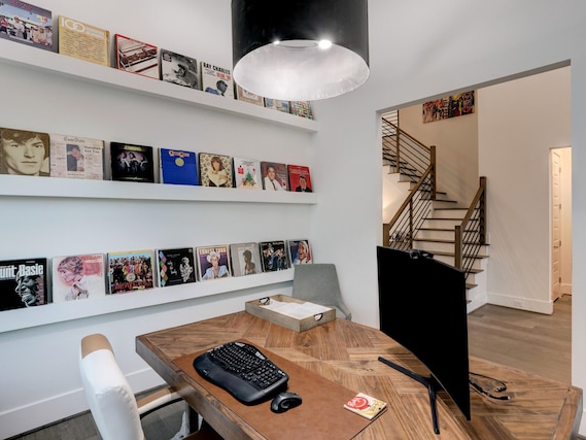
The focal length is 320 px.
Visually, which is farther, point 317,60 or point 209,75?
point 209,75

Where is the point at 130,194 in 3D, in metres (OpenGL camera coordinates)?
(-1.17, 0.19, -2.37)

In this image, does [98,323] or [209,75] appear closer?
[98,323]

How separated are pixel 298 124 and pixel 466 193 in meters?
4.30

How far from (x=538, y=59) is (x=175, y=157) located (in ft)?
8.74

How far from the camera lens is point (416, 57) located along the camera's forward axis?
2.68m

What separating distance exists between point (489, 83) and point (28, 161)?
124 inches

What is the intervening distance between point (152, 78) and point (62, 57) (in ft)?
1.86

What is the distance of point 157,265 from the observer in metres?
2.57

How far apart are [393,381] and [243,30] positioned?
4.48ft

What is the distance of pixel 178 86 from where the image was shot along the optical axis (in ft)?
8.54

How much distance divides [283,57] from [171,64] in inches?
62.6

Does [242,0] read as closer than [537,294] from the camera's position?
Yes

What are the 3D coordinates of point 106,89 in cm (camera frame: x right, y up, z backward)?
(-136, 95, -241)

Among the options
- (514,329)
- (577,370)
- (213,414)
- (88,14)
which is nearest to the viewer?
(213,414)

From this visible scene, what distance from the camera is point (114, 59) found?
2.43m

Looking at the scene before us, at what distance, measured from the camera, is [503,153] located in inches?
186

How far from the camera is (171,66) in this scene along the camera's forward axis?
2.65 meters

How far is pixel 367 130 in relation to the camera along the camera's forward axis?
120 inches

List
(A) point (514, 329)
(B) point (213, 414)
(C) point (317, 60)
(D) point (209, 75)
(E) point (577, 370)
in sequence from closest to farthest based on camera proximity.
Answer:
(B) point (213, 414)
(C) point (317, 60)
(E) point (577, 370)
(D) point (209, 75)
(A) point (514, 329)

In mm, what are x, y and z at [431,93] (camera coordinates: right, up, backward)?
(1098, 1007, -2548)

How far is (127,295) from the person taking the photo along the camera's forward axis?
7.72 ft

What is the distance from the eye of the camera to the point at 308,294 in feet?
10.5
